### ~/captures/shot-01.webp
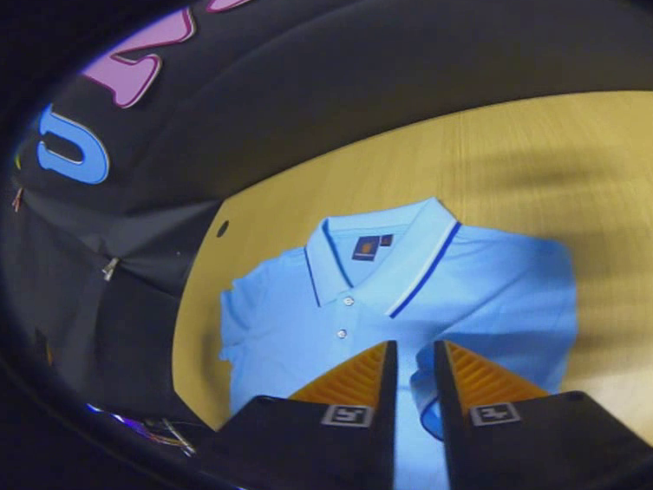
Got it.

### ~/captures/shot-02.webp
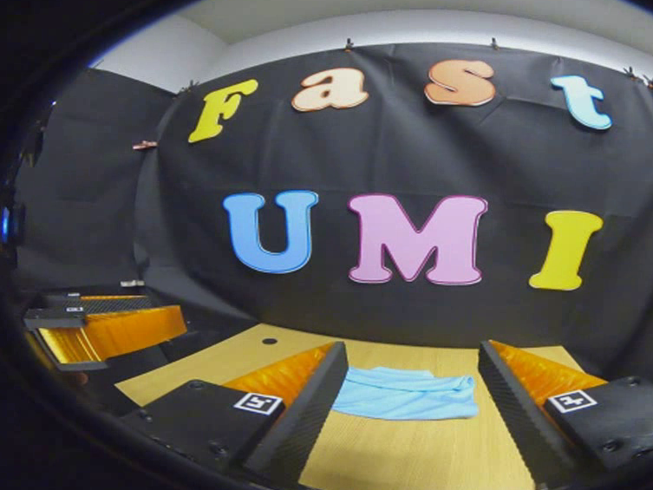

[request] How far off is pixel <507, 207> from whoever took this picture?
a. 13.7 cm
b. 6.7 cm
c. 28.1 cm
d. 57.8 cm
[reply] d.
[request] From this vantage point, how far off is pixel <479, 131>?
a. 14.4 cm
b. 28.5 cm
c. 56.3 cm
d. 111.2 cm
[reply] c.
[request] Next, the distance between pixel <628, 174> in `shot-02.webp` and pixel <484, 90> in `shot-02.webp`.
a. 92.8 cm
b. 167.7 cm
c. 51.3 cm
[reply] c.
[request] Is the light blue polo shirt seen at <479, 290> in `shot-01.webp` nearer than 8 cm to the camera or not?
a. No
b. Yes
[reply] a.
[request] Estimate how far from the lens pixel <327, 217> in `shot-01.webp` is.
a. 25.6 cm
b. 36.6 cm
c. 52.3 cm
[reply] b.
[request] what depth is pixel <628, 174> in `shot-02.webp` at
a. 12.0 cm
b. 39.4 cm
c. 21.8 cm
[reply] b.
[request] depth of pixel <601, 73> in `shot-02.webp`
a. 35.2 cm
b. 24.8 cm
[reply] a.
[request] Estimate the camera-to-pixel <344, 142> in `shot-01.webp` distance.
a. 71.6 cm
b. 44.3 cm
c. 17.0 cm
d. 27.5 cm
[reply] b.
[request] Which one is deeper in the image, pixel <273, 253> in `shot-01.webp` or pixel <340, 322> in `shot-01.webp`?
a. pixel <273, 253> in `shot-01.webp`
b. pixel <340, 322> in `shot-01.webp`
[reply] a.
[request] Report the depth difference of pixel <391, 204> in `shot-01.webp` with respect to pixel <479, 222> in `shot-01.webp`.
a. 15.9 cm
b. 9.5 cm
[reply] b.
